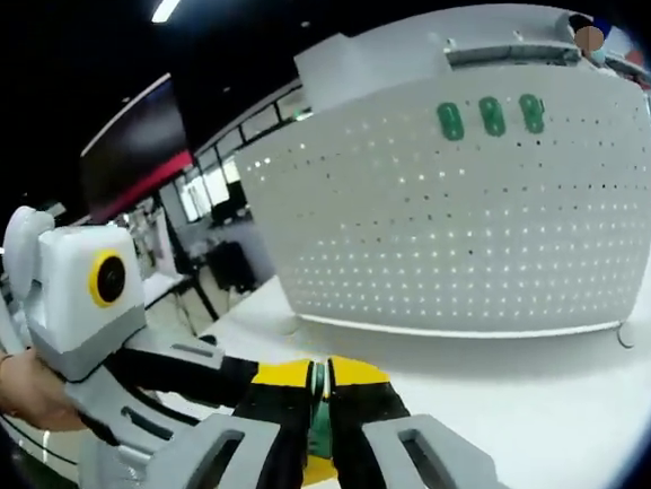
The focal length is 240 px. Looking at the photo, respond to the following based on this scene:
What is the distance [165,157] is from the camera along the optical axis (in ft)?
1.86

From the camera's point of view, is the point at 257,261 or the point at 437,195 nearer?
the point at 437,195

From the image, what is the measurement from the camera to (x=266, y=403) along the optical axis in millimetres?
63

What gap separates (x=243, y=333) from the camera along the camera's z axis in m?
0.52

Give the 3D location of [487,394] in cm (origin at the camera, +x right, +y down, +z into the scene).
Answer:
(21.2, 19.3, 20.9)

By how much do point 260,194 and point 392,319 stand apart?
0.32 metres

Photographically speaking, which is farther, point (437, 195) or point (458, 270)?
point (458, 270)

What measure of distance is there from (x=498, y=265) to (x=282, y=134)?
36.0 cm

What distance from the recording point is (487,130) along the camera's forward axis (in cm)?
19.5

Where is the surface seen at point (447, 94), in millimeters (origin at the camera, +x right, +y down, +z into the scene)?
(135, -166, 201)

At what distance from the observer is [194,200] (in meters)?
4.95

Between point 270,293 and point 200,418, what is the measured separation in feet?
1.39

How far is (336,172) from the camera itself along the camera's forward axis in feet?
1.05

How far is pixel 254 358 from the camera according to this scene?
1.396 feet

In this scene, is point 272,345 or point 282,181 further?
point 272,345

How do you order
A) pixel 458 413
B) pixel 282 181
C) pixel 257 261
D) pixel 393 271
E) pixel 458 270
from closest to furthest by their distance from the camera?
pixel 458 413
pixel 458 270
pixel 393 271
pixel 282 181
pixel 257 261

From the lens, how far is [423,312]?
1.132 ft

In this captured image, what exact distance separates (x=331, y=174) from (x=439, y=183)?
14.8cm

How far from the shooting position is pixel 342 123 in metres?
0.28

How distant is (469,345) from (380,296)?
171mm

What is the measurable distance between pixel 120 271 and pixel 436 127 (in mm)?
304

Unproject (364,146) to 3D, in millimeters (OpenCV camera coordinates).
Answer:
(50, -124, 282)

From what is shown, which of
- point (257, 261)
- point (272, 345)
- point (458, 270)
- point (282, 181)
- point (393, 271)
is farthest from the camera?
point (257, 261)
